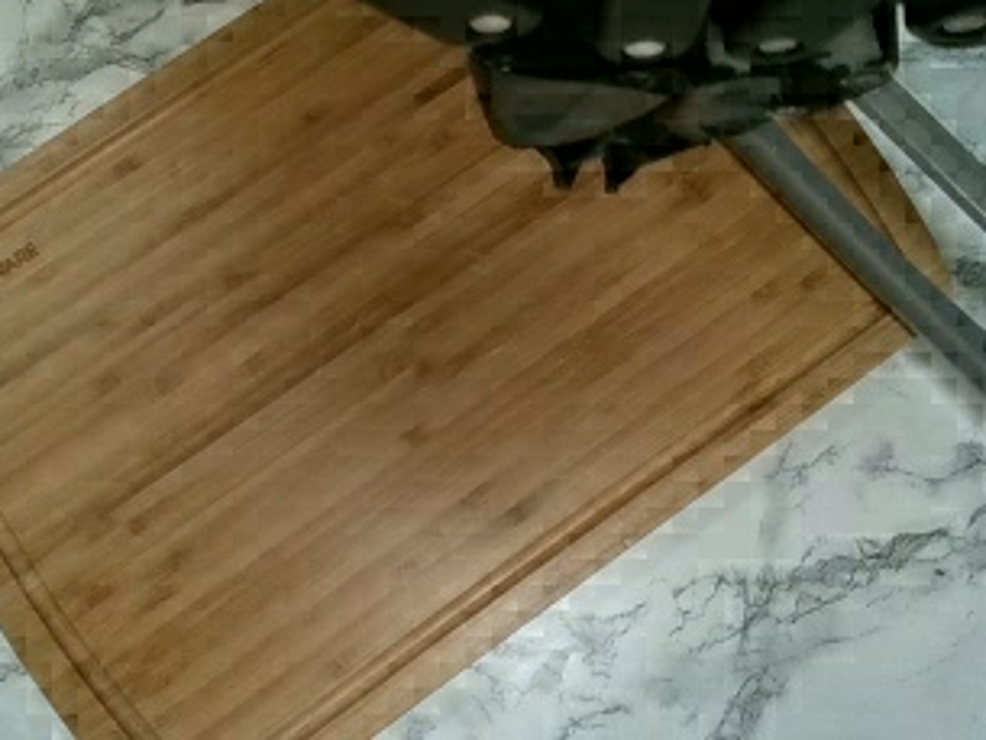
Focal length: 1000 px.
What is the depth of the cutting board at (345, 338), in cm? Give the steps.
True span ≈ 29.6 cm
Edges: (152, 75), (542, 606)
Span in pixels = √((542 - 152)² + (606 - 75)²) = 659 px
Depth = focal length · true span / span in pixels = 1000 · 29.6 / 659 = 44.9 cm
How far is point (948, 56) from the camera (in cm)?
46.2
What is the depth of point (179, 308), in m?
0.434
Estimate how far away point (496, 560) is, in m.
0.410
